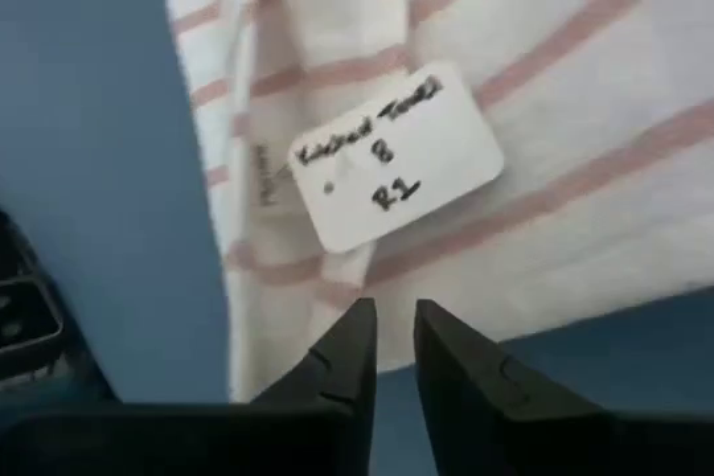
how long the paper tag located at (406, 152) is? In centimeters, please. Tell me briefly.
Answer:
5.8 cm end to end.
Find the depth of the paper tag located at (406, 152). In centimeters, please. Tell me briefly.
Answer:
Roughly 11.9 cm from the viewpoint.
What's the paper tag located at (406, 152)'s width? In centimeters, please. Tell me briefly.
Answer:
Something like 3.7 cm.
